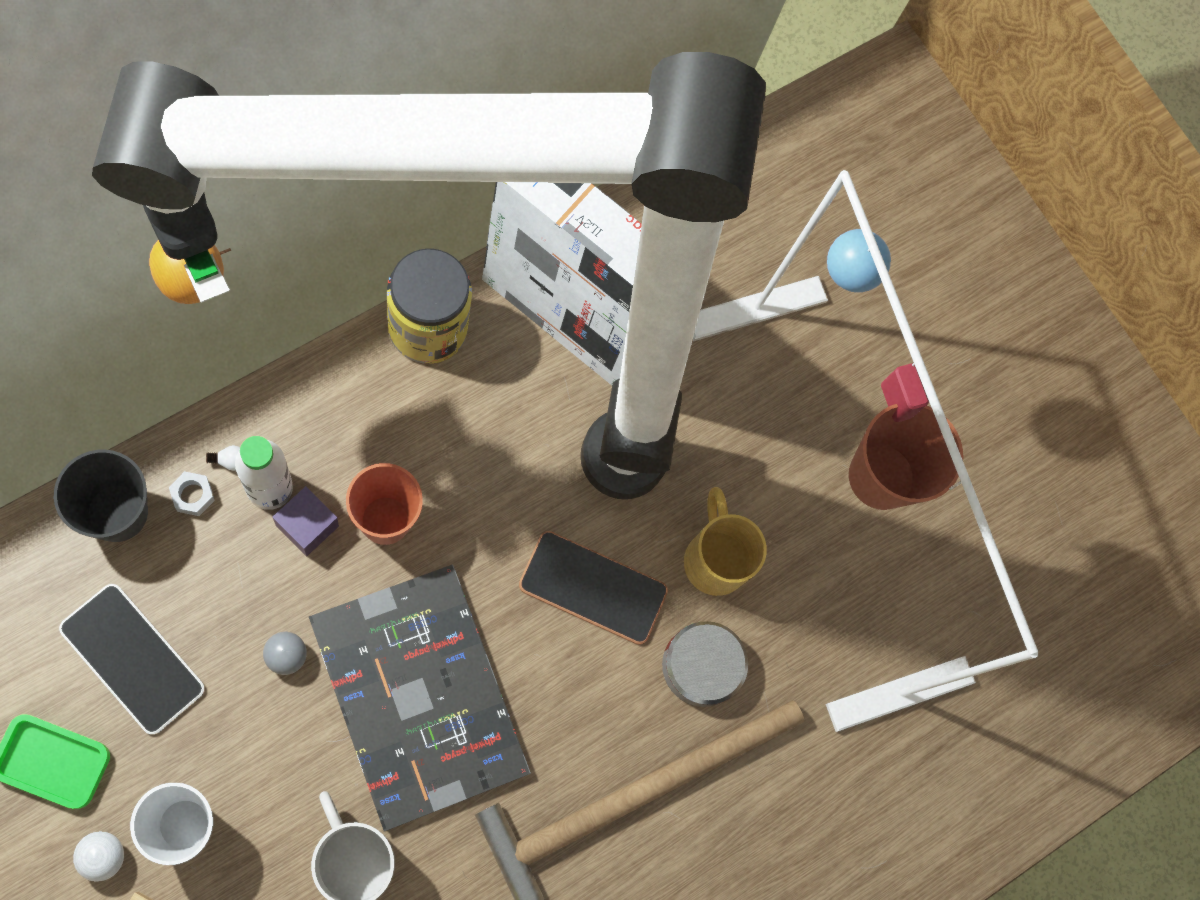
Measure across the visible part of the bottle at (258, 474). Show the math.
Real size ≈ 4.5 cm
Edges: (240, 480), (286, 465)
Size in pixels = √((286 − 240)² + (480 − 465)²) = 48 px
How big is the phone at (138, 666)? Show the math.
Real size ≈ 14.7 cm
Edges: (84, 603), (179, 714)
Size in pixels = √((179 − 84)² + (714 − 603)²) = 146 px
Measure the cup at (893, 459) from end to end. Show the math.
Real size ≈ 9.0 cm
Edges: (849, 477), (943, 440)
Size in pixels = √((943 − 849)² + (477 − 440)²) = 101 px
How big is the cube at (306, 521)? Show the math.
Real size ≈ 5.2 cm
Edges: (287, 503), (324, 539)
Size in pixels = √((324 − 287)² + (539 − 503)²) = 52 px
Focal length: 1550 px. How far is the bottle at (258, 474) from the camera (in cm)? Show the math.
Distance from the camera = focal length × real size ÷ size in pixels = 1550 × 4.5 ÷ 48 = 145.3 cm
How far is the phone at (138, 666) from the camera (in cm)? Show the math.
Distance from the camera = focal length × real size ÷ size in pixels = 1550 × 14.7 ÷ 146 = 156.1 cm
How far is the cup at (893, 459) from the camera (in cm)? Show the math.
Distance from the camera = focal length × real size ÷ size in pixels = 1550 × 9.0 ÷ 101 = 138.1 cm
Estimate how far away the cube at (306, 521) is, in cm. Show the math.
Distance from the camera = focal length × real size ÷ size in pixels = 1550 × 5.2 ÷ 52 = 155.0 cm
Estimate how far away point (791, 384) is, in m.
1.698
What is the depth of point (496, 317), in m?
1.676
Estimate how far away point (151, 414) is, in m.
2.141
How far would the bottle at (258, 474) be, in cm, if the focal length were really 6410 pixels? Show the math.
Distance from the camera = focal length × real size ÷ size in pixels = 6410 × 4.5 ÷ 48 = 600.9 cm
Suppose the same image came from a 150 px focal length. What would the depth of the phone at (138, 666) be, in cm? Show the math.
Distance from the camera = focal length × real size ÷ size in pixels = 150 × 14.7 ÷ 146 = 15.1 cm
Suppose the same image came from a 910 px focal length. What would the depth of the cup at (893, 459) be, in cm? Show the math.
Distance from the camera = focal length × real size ÷ size in pixels = 910 × 9.0 ÷ 101 = 81.1 cm
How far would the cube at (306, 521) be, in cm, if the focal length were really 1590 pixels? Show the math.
Distance from the camera = focal length × real size ÷ size in pixels = 1590 × 5.2 ÷ 52 = 159.0 cm
